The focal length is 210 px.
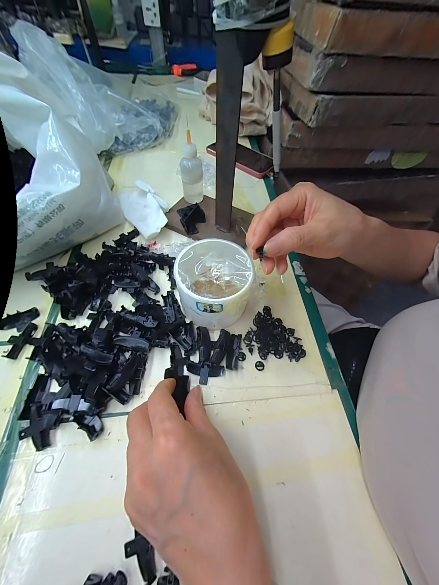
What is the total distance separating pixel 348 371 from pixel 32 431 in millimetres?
355

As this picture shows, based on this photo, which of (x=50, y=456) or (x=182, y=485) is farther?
(x=50, y=456)

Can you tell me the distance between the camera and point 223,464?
0.132 m

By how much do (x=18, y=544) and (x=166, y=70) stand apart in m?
1.186

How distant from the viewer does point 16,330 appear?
0.814ft

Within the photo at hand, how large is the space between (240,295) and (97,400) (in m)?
0.175

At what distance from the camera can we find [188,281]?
21.2 cm

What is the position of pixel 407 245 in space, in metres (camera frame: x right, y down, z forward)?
(0.242, -0.061, 0.265)

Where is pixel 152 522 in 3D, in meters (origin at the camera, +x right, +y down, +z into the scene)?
(-0.038, 0.129, 0.114)

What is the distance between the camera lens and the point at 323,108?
425mm

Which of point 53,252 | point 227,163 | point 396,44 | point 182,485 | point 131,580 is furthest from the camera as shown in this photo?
point 396,44

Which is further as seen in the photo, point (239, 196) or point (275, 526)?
point (239, 196)

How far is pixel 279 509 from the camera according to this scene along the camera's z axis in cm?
17.5

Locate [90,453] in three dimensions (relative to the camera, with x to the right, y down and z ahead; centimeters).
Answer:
(-11.9, 14.9, 18.9)

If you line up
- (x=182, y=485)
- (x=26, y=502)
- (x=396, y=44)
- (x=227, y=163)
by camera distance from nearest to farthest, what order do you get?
1. (x=182, y=485)
2. (x=26, y=502)
3. (x=227, y=163)
4. (x=396, y=44)

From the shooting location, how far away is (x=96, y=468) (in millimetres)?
184

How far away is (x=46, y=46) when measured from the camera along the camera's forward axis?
39.0 centimetres

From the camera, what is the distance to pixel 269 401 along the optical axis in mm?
219

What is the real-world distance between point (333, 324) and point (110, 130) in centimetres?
59.4

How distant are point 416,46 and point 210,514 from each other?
2.360 ft

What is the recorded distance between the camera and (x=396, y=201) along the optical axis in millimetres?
624

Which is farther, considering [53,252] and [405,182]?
[405,182]

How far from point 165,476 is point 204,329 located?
14.5 cm
